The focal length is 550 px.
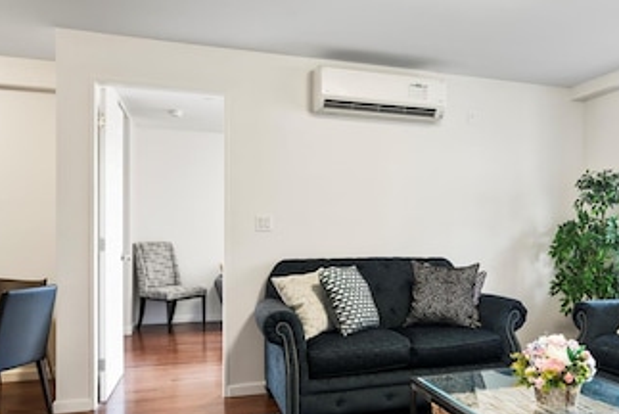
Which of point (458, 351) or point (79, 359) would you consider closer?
point (458, 351)

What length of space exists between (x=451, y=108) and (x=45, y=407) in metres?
3.65

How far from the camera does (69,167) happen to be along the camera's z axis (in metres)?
3.89

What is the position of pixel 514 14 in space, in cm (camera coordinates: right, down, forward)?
(124, -115, 317)

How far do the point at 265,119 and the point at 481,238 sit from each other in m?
2.00

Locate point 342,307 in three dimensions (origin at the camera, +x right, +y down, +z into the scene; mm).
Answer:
(225, 643, 3450)

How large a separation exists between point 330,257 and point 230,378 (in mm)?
1117

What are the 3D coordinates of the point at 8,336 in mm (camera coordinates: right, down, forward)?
(-1646, 742, 3402)

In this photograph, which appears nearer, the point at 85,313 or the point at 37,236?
the point at 85,313

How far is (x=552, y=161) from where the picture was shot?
181 inches

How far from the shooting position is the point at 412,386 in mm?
2581

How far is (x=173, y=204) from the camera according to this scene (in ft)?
24.3

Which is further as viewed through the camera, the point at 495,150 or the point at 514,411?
the point at 495,150

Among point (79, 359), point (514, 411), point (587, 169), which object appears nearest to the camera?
point (514, 411)

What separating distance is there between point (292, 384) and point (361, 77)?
87.7 inches

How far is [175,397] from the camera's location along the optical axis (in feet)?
13.2

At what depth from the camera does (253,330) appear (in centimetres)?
404

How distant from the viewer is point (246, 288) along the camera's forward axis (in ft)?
13.3

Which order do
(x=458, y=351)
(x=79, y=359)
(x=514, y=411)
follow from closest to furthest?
(x=514, y=411)
(x=458, y=351)
(x=79, y=359)

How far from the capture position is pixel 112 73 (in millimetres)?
3977

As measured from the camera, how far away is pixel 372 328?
3.51 metres

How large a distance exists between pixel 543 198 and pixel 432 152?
3.71ft

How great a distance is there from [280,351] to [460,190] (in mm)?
2096
